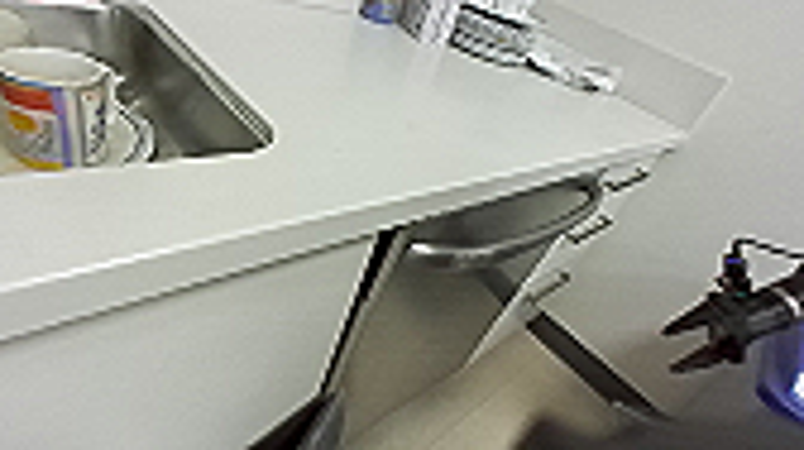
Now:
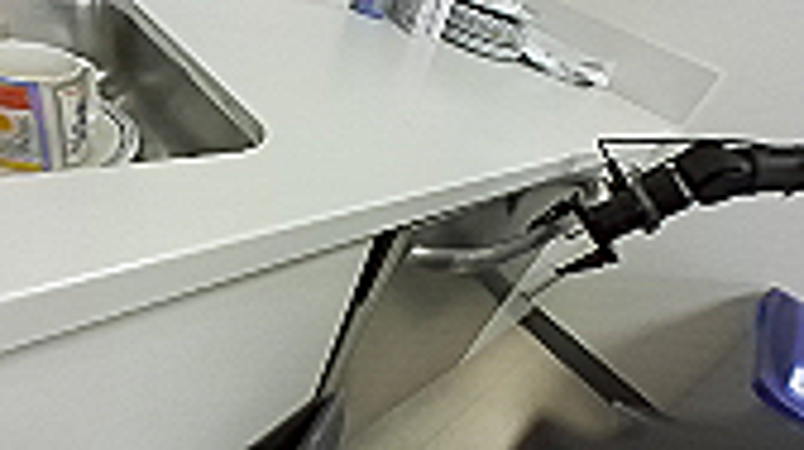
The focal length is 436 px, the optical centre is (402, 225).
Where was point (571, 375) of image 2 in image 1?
[575, 378]
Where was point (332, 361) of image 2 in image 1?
[337, 357]
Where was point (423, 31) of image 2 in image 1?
[429, 35]
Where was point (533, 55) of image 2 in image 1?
[538, 59]
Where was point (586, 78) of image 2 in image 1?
[591, 83]
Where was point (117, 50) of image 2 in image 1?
[135, 55]
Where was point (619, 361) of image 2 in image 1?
[623, 364]
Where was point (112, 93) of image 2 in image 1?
[128, 97]
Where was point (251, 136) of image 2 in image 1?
[260, 137]
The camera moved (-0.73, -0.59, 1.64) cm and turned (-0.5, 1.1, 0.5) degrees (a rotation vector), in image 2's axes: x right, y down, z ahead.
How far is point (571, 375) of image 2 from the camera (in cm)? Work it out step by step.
Same point in image 1: (575, 378)
Lens distortion: small
Without the rotation = (575, 378) rotated by (0.5, -1.1, -0.5) degrees = (566, 371)
Disparity in x = 566 - 571 = -5 px, too small to triangulate
Depth ~ 157.5 cm
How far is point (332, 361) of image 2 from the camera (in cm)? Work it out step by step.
Same point in image 1: (337, 357)
Lens distortion: small
Without the rotation = (337, 357) rotated by (0.5, -1.1, -0.5) degrees = (330, 354)
Disparity in y = 354 - 361 = -7 px, too small to triangulate
Depth ~ 62.8 cm
